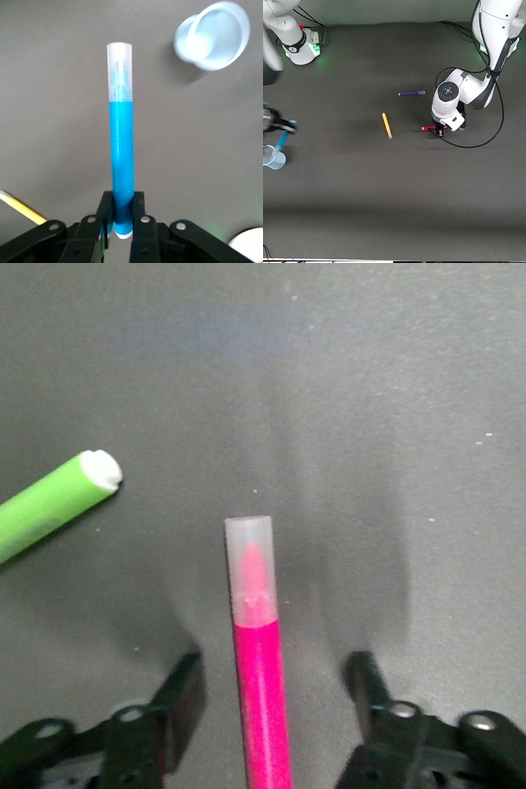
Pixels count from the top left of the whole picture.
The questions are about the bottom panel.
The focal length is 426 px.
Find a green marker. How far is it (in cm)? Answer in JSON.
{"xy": [29, 521], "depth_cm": 13.4}
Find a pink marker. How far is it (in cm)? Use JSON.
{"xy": [256, 669], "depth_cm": 14.0}
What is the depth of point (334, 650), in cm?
15.1
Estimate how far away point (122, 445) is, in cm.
14.2
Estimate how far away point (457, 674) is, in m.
0.151
